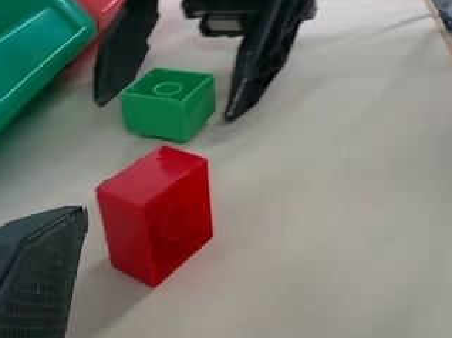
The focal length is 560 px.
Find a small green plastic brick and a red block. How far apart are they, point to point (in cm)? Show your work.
Small green plastic brick: pixel (168, 105), depth ~ 24.7 cm
Red block: pixel (155, 205), depth ~ 16.8 cm
Offset across the image ~ 4.2 cm
Depth offset = 24.7 - 16.8 = 7.9 cm
Straight-line distance = sqrt(offset across the image**2 + depth offset**2) = sqrt(4.2**2 + 7.9**2) = 8.9 cm
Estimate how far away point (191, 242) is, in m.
0.188
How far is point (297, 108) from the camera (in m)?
0.273
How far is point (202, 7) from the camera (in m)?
0.301
